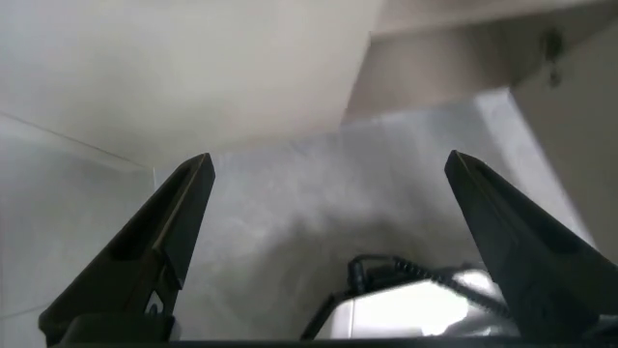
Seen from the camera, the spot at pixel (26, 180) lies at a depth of 15.1 inches.
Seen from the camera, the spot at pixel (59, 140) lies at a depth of 16.6 inches.
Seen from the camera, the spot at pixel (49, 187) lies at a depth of 16.4 inches.
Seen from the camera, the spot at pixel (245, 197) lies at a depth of 29.4 inches.
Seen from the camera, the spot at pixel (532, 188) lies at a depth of 30.6 inches.
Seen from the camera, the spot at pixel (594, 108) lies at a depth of 21.0 inches.
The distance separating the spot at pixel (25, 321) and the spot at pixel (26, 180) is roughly 6.5 inches.
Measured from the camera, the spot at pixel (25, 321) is 13.9 inches away.
